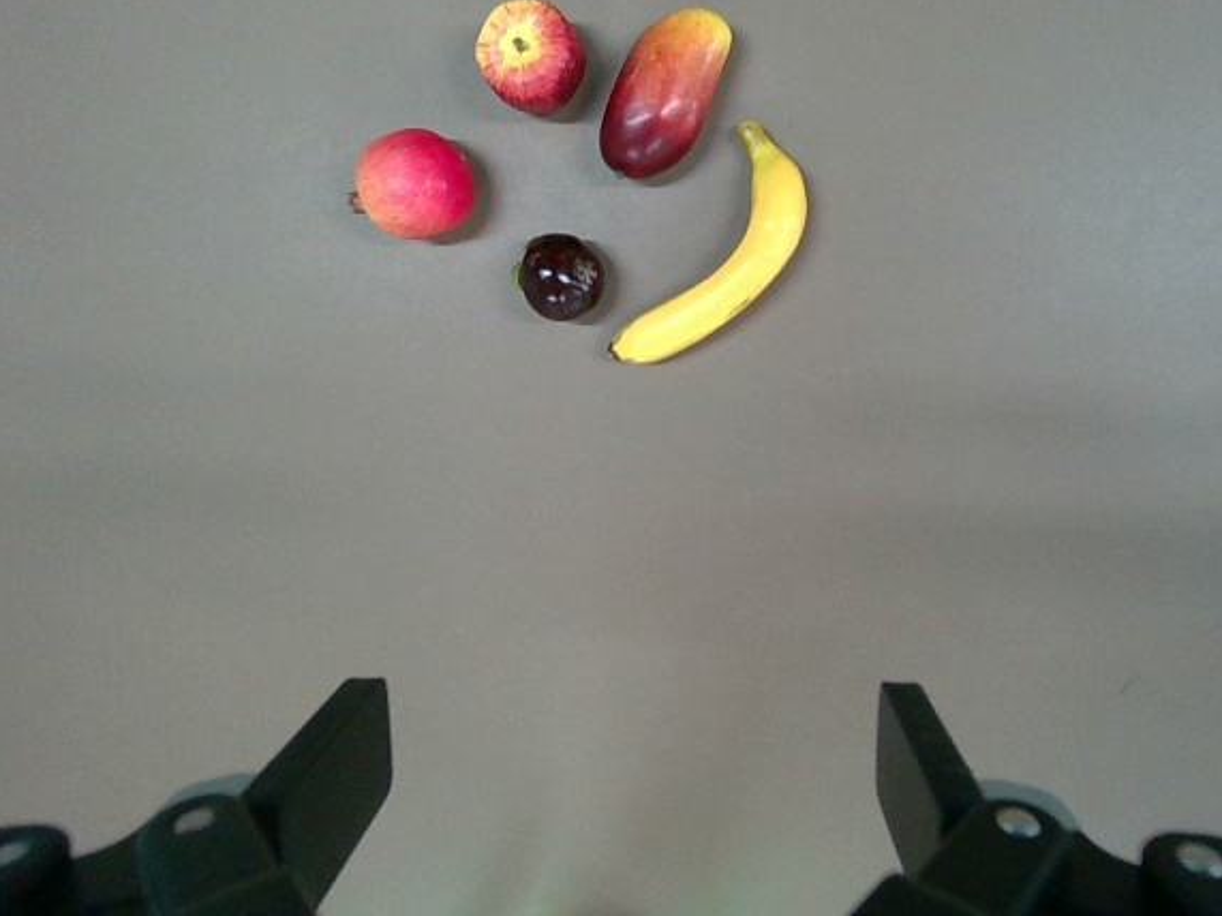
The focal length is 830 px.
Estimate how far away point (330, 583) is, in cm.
67.4
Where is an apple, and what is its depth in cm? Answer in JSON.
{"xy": [529, 50], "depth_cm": 53.9}
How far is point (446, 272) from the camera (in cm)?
62.7
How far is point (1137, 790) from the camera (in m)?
0.637
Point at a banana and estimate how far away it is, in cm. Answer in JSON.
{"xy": [681, 322], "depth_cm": 57.9}
